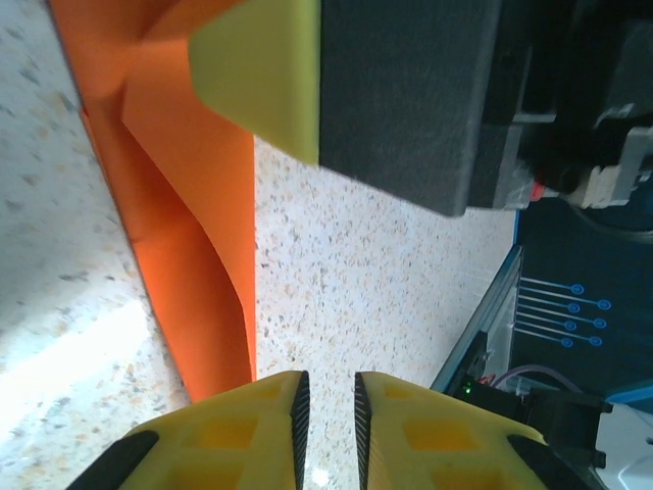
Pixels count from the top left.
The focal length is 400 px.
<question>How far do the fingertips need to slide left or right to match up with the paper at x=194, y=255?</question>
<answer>Left: 0.046m.</answer>
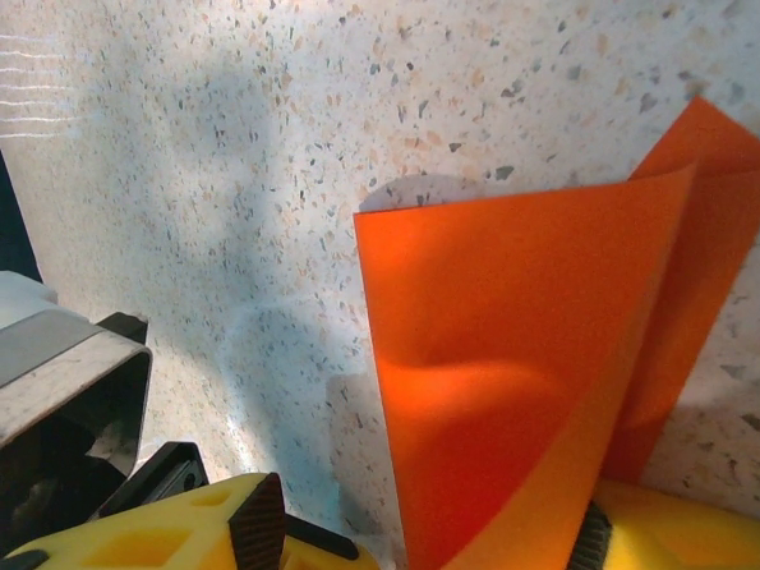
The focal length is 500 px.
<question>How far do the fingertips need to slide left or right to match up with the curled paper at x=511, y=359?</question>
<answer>Right: 0.017m.</answer>
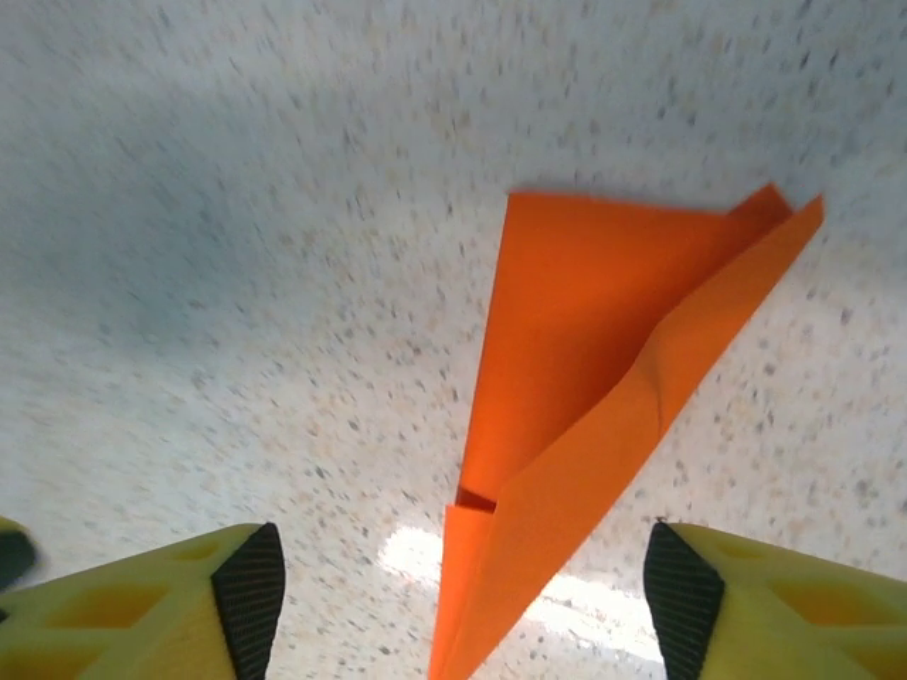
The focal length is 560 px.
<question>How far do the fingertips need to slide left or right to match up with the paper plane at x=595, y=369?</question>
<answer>Right: 0.042m.</answer>
